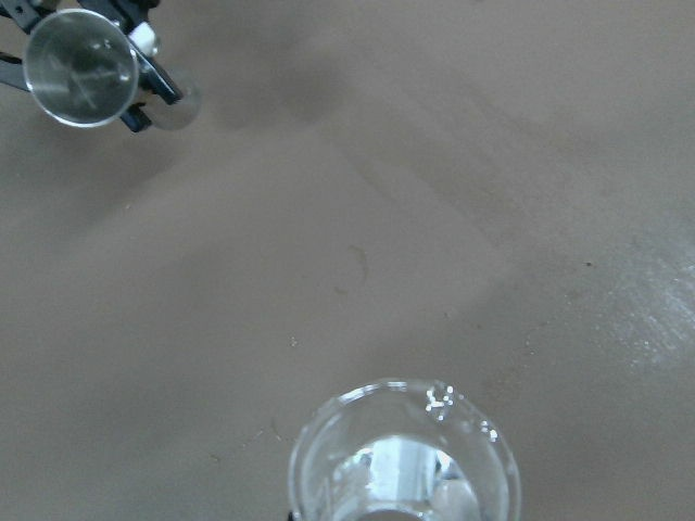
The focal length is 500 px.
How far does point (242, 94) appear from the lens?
15.43 inches

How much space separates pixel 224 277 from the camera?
36.3cm

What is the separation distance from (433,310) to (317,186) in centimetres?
12.2

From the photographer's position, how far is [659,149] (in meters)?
0.331

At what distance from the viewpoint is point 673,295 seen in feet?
1.020

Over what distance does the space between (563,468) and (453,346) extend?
9.5cm

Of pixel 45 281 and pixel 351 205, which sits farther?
pixel 45 281

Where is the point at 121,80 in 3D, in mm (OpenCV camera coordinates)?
(-104, -81, 229)

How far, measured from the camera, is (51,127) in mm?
415

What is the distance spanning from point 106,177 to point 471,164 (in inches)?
11.05

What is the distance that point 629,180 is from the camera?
1.082 feet

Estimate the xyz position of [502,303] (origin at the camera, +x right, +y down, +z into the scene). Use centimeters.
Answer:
(10.0, 2.9, 32.7)

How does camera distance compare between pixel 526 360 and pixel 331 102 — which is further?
pixel 331 102

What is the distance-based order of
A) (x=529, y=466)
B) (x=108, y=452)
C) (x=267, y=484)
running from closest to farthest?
(x=529, y=466)
(x=267, y=484)
(x=108, y=452)

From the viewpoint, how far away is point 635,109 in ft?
1.112

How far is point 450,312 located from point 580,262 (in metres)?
0.089

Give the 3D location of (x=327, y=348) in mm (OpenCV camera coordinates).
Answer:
(-14, 61, 339)

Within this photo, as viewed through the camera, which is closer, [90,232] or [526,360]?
[526,360]

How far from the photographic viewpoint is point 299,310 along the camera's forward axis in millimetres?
348

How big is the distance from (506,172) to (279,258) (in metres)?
0.169

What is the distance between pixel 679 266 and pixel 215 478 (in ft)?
1.076

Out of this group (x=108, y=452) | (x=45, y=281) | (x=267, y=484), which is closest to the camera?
(x=267, y=484)

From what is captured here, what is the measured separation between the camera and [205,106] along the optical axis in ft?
1.296
